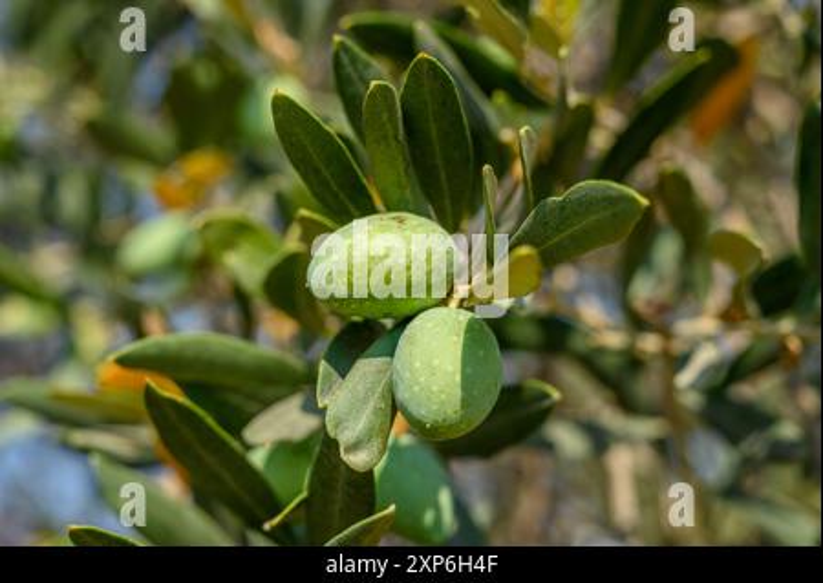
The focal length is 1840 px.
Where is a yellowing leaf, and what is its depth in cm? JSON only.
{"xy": [726, 94], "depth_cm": 42.8}
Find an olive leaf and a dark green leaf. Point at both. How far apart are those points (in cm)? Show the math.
Olive leaf: at (459, 42), depth ≈ 33.7 cm
Dark green leaf: at (216, 362), depth ≈ 31.3 cm
Gap in the image plane ≈ 7.1 cm
Depth gap = 33.7 − 31.3 = 2.4 cm
Straight-line distance = √(gap in the image plane² + depth gap²) = √(7.1² + 2.4²) = 7.5 cm
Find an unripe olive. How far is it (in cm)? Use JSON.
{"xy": [383, 267], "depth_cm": 26.5}
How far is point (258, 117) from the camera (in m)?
0.45
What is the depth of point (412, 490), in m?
0.30
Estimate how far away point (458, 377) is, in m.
0.26
